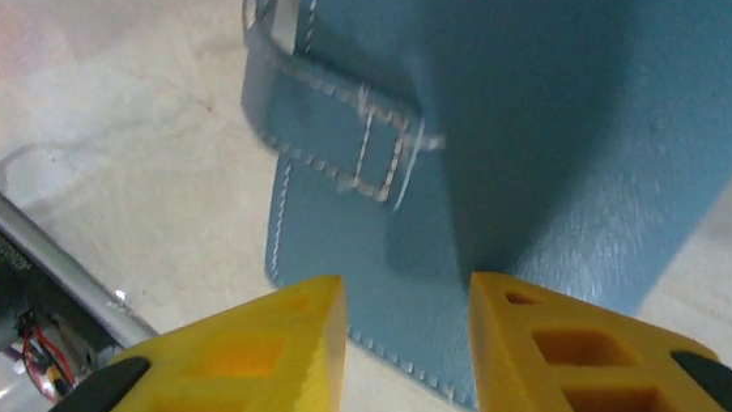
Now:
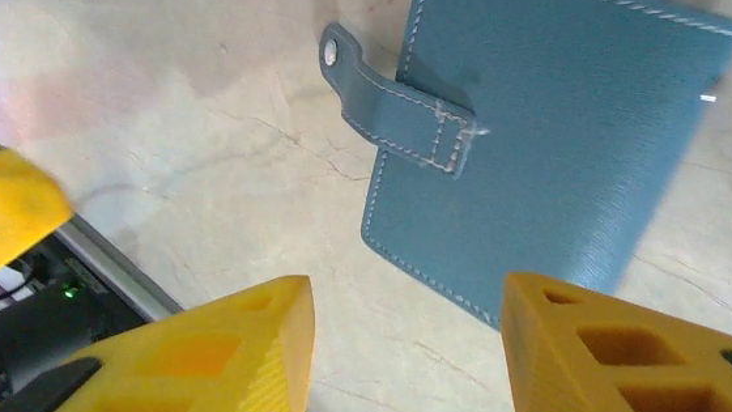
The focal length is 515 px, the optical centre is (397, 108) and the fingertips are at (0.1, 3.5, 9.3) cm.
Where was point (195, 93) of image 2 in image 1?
[87, 43]
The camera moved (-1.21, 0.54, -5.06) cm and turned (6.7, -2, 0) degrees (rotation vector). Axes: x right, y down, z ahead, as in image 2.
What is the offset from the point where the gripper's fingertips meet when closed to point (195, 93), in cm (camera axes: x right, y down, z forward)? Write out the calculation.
In image 1: (87, 43)
Lens distortion: small
Corrected for the turn = (87, 43) rotated by (-6.7, 2, 0) degrees = (113, 104)
Parallax in x = 113 - 195 = -82 px
Pixels from centre = 113 - 397 = -284 px
Depth = (focal length * move right - pixels from centre * move ahead) / parallax = (515 * (-1.21) - (-284) * (-5.06)) / (-82) = (-623.15 - 1437.04) / (-82) = -2060.19 / (-82) = 25.1 cm
Right of the camera = (x - centre x) * depth / focal length = (195 - 397) * 25.1 / 515 = -9.8 cm
Down from the camera = (y - centre y) * depth / focal length = (93 - 108) * 25.1 / 515 = -0.7 cm
Offset = (right, down, depth) - fingertips = (-9.8, -0.7, 25.1) - (0.1, 3.5, 9.3) = (-9.9, -4.2, 15.8) cm
If I closed now, would that point be between the fingertips? no
